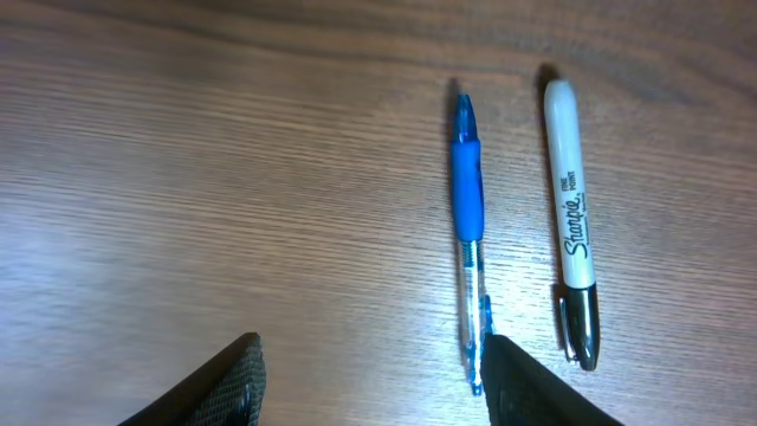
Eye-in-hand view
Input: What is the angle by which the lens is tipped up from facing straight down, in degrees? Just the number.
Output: 21
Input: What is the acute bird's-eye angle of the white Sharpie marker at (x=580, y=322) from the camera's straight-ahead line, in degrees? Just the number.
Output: 13
